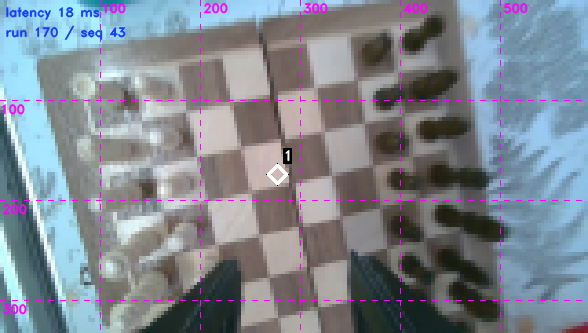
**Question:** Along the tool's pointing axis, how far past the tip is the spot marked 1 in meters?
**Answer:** 0.111 m

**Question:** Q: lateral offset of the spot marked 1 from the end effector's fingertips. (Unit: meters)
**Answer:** Left 0.017 m

